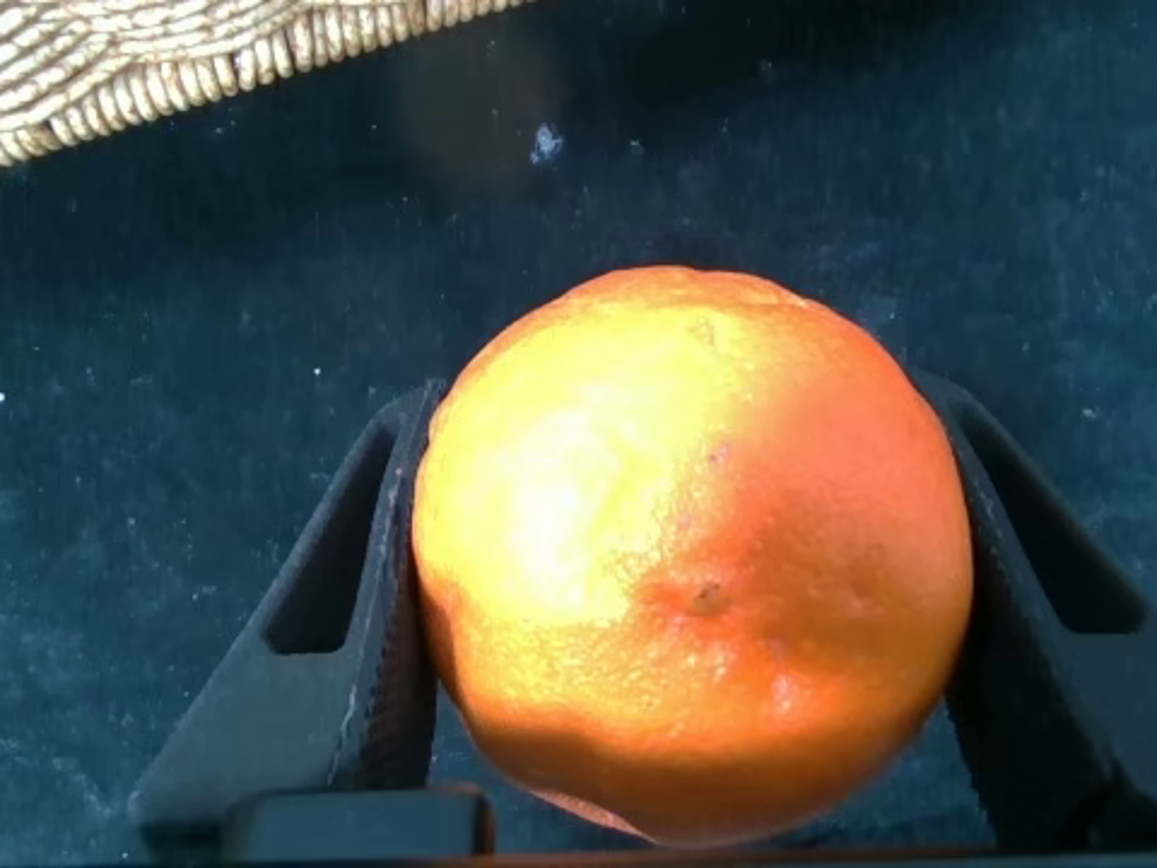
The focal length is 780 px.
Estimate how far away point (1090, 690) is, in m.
0.07
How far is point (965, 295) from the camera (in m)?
0.14
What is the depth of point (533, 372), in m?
0.09
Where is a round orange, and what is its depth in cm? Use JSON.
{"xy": [695, 531], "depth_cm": 7.3}
